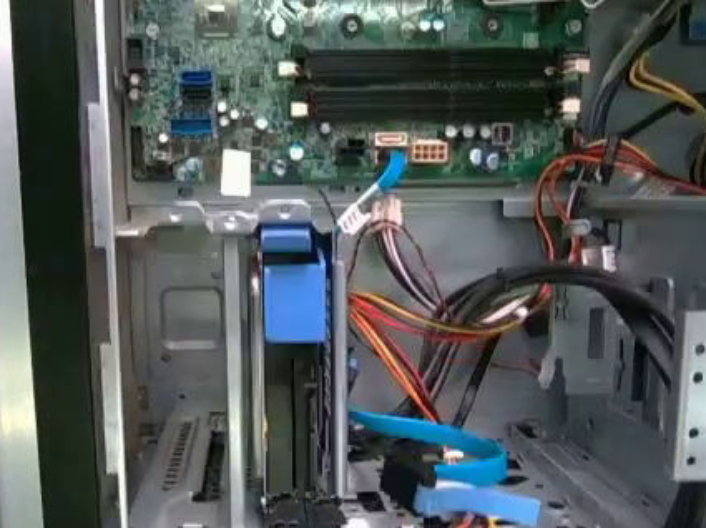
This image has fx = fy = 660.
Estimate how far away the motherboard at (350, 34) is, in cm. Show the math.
Real size: about 24.4 cm
Endpoints: (127, 34), (585, 34)
Size in the image = 585 - 127 = 458 px
Depth = focal length * real size / size in the image = 660 * 24.4 / 458 = 35.2 cm
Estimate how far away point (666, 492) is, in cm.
28.9
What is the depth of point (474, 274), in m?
0.378
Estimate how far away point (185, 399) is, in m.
0.385
